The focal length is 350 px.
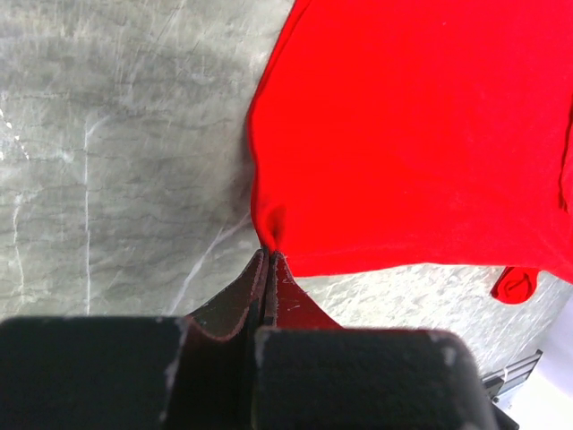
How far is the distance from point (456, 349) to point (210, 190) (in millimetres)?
141

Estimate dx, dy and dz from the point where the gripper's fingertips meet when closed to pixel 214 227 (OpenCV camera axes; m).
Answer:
(-0.029, -0.013, 0.021)

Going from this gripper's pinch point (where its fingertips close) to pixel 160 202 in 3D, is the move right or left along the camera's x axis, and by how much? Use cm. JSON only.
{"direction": "left", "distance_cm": 4.8}

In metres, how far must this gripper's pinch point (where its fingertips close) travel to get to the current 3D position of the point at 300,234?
0.057

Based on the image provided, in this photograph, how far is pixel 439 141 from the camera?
0.820 feet

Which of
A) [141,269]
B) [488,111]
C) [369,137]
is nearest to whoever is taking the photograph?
[141,269]

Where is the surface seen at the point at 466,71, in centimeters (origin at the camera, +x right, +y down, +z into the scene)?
(12.1, -9.7, 23.1)

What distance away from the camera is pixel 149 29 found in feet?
0.402

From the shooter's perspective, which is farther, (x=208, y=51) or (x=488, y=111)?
(x=488, y=111)

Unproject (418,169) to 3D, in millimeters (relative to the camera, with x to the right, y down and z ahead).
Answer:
(95, -34, 249)

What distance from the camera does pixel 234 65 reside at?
0.144 metres

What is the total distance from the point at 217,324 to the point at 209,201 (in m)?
0.097

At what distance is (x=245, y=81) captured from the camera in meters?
0.149

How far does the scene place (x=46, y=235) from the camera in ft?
0.433

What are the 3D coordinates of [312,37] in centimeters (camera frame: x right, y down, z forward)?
(1.2, -8.2, 15.9)

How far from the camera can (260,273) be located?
0.114 metres

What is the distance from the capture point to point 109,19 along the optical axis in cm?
11.5

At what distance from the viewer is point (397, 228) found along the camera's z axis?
0.846ft

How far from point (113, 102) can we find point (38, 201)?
4.5 cm

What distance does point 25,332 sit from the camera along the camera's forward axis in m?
0.033

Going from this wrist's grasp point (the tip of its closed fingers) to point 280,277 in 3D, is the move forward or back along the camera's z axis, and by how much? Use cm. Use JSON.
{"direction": "back", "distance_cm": 3.9}

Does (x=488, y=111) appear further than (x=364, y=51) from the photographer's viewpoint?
Yes

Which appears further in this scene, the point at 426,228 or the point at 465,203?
the point at 465,203

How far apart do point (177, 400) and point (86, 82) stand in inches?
4.73

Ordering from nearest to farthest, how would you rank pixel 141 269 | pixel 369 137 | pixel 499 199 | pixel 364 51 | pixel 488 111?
pixel 141 269
pixel 364 51
pixel 369 137
pixel 488 111
pixel 499 199

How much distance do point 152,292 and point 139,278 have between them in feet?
0.037

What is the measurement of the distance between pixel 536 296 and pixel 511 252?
21.2cm
